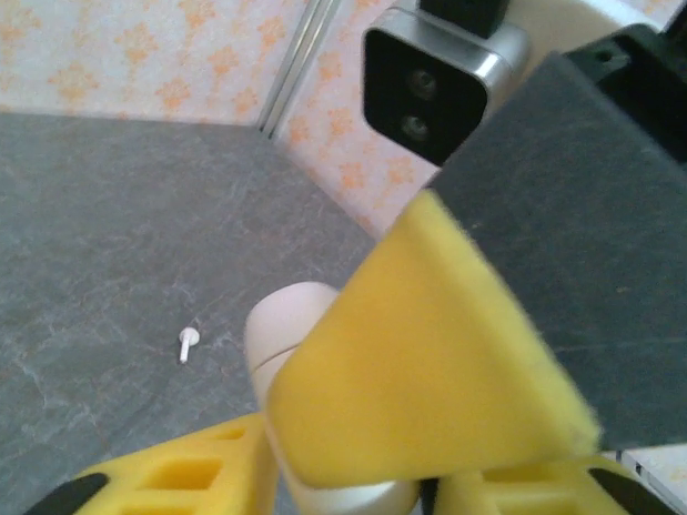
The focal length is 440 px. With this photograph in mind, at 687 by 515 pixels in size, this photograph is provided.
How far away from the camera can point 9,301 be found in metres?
0.329

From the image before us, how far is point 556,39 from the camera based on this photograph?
0.107m

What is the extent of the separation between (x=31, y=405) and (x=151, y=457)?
0.934 feet

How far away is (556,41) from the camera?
10.7 cm

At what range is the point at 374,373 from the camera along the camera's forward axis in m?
0.055

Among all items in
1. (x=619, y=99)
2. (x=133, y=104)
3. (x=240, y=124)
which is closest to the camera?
(x=619, y=99)

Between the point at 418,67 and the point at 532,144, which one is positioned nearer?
the point at 532,144

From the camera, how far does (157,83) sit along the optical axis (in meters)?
0.618

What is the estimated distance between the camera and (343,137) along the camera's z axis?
0.760 meters

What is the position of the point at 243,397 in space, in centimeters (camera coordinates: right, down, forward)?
(-8.5, 12.0, 36.9)

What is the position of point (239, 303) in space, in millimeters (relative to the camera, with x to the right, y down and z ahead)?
(-107, 48, 449)

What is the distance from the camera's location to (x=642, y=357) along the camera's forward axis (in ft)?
0.155

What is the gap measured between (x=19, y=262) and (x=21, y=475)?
0.179 m

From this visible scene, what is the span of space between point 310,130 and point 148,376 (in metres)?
0.567

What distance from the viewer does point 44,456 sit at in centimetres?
26.7

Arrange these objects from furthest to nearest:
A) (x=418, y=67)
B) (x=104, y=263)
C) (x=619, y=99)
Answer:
1. (x=104, y=263)
2. (x=418, y=67)
3. (x=619, y=99)

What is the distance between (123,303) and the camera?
37.8 centimetres

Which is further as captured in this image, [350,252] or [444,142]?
[350,252]

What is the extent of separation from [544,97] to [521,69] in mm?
59

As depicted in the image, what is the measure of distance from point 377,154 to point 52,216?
0.481 meters

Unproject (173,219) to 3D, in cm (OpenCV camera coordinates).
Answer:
(-19.3, -4.4, 49.5)

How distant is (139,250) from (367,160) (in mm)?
425

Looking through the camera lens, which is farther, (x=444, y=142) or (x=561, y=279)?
(x=444, y=142)
